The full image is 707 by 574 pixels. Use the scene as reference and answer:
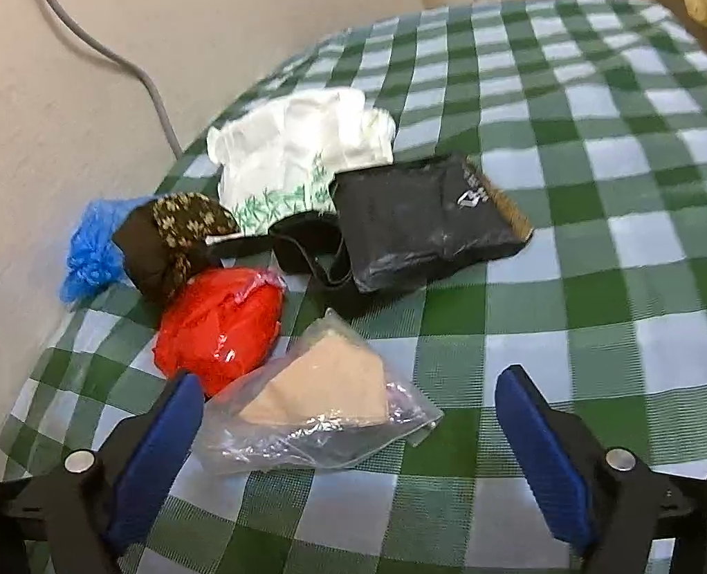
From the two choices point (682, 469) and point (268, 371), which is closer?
point (682, 469)

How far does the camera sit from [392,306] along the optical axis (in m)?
0.188

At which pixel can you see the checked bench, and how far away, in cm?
[625, 296], 14.4 cm

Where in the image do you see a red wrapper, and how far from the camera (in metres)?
(221,327), 0.174 metres

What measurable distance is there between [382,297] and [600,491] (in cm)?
13.9

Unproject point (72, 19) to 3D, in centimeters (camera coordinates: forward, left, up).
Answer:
(23.2, 22.5, 21.1)

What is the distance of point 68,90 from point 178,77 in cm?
12.9

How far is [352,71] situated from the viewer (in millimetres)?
386

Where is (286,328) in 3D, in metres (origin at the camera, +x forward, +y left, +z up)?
(0.198, 0.032, -0.019)

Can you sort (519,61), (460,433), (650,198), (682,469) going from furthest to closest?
(519,61) → (650,198) → (460,433) → (682,469)

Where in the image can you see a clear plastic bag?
(328, 406)

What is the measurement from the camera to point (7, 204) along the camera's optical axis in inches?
8.87

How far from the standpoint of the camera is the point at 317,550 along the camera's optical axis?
127mm

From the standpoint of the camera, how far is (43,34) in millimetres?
225

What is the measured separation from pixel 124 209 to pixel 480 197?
24.4 cm

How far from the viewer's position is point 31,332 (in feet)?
0.808

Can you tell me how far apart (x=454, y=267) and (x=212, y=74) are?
1.225 ft

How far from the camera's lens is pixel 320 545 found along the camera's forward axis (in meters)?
0.128

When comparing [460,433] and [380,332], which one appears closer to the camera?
[460,433]

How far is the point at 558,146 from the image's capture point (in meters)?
0.206
